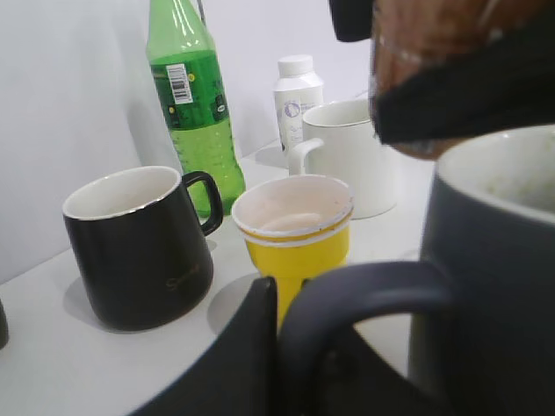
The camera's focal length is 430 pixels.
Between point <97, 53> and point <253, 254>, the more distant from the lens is point <97, 53>.
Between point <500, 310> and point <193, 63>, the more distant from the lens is point <193, 63>.
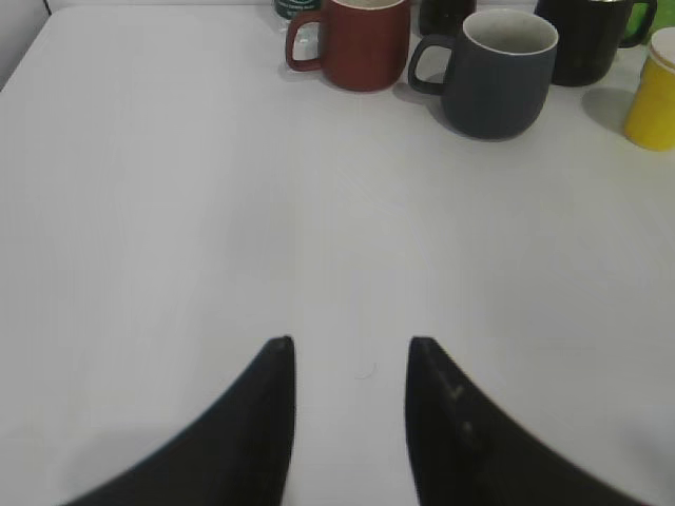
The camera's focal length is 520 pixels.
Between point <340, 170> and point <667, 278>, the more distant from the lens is point <340, 170>.
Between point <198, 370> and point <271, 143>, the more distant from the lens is point <271, 143>.
